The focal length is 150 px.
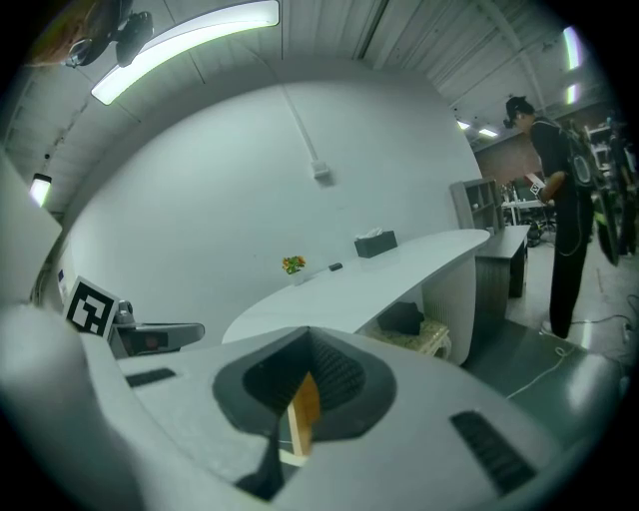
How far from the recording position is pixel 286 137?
30.99 inches

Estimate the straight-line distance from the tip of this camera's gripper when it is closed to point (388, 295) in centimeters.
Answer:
32.6

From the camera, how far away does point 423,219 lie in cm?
94.2

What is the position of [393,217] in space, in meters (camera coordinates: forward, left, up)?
(0.907, -0.531, 0.252)

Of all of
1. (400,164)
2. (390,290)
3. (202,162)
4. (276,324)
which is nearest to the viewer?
(390,290)

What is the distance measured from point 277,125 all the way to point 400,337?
1.36m

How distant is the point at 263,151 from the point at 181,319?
1.21m

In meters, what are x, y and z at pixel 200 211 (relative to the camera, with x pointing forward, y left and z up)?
(0.753, 0.672, 0.263)

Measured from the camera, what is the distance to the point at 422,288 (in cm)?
68.0

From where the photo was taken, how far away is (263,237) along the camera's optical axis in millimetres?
813

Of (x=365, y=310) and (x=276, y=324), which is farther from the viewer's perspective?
(x=276, y=324)

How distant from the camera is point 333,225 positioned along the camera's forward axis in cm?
85.9

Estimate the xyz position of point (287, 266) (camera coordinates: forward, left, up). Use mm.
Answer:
(717, 127, -57)

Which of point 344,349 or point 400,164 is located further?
point 400,164

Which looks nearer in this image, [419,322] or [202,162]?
[419,322]

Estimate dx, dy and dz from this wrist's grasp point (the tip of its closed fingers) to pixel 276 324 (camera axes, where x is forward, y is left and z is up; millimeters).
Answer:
(308, 103, -153)

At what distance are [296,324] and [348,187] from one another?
811 millimetres

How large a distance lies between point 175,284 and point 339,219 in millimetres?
1121

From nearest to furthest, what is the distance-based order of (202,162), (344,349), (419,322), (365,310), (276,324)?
1. (344,349)
2. (365,310)
3. (276,324)
4. (419,322)
5. (202,162)

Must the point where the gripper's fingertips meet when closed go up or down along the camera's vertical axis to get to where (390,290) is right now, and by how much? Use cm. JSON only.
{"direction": "down", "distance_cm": 4.5}

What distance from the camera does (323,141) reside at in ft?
2.69

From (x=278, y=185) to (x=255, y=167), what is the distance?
0.18 m

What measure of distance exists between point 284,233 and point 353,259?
43.0cm

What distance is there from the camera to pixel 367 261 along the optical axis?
0.72 metres

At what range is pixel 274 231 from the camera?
2.686 feet

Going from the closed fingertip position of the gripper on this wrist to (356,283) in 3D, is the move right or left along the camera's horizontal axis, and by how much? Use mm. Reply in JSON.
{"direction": "right", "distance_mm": 160}

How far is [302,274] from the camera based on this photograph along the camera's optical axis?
74.0 centimetres
